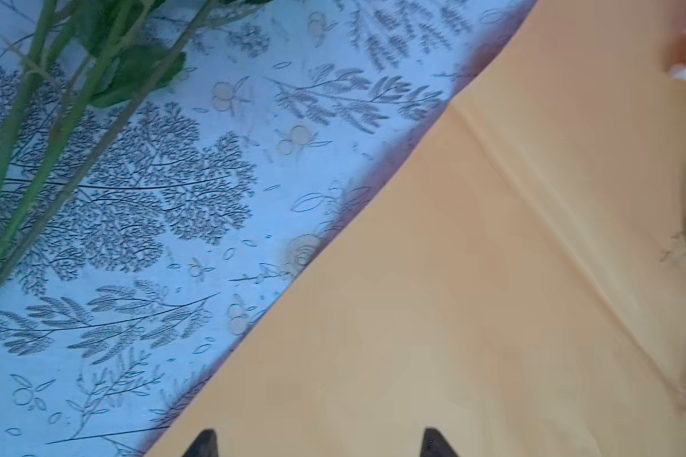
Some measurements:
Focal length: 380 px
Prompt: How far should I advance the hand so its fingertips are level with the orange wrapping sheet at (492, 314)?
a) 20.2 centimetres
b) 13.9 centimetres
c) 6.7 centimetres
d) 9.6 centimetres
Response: b

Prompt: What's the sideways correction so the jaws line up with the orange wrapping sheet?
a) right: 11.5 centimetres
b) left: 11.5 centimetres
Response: a

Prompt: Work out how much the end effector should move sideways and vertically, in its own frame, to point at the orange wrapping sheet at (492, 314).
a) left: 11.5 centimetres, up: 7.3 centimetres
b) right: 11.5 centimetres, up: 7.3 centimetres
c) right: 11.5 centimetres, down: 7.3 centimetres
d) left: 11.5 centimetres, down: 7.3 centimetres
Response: c

